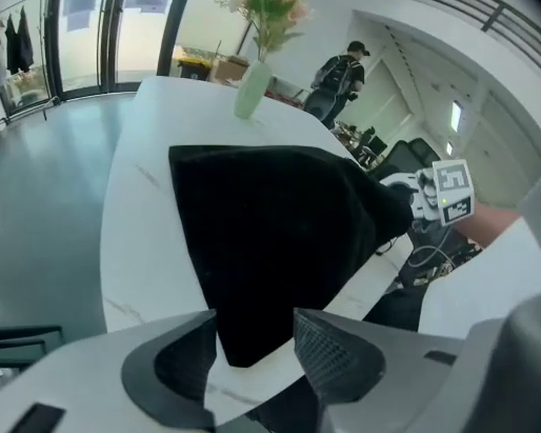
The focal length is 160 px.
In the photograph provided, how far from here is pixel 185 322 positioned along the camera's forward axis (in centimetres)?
6.1

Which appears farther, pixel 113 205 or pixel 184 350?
pixel 113 205

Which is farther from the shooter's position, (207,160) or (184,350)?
(207,160)

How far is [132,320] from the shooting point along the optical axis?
7.6 cm

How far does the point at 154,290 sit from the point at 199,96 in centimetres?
43.4

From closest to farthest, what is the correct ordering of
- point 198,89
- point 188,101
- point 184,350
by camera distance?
point 184,350 → point 188,101 → point 198,89

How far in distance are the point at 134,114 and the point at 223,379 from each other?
1.249 feet

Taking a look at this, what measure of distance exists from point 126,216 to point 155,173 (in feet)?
0.208

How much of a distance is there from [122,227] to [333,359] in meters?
0.178

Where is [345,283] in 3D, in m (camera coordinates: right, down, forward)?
(0.103, 0.089, 0.195)

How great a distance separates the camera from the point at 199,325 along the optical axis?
2.46 inches

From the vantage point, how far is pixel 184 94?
0.308 m

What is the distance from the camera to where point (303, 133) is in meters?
0.460

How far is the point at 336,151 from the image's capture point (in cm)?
52.1

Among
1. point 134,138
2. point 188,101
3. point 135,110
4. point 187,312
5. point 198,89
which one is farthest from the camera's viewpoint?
point 198,89

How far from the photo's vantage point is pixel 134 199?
0.416ft

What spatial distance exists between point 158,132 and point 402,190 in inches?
17.09

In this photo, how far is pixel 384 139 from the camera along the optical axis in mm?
4523

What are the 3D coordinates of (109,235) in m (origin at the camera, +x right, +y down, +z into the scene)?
(-0.137, 0.013, 0.098)

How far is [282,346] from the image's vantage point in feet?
0.378

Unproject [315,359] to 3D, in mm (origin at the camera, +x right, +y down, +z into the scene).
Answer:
(25, 73, 62)

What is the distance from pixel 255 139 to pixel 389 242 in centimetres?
38.8

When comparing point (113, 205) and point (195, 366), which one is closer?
point (195, 366)
